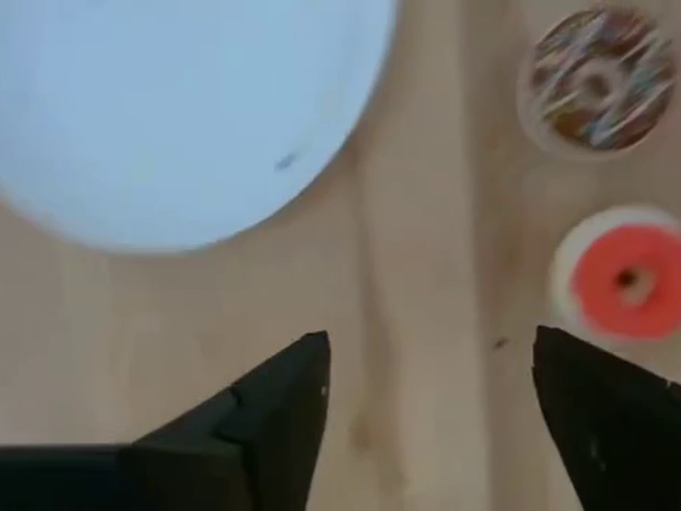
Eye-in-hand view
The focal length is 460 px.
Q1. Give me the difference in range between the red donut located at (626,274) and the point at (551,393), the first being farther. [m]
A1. 0.058 m farther.

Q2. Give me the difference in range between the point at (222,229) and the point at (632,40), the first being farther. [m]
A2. 0.065 m farther.

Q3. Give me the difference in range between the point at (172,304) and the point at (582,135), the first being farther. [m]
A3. 0.074 m farther.

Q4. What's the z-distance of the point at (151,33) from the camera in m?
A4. Estimated at 0.192 m.

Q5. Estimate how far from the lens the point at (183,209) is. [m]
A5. 0.205 m from the camera.

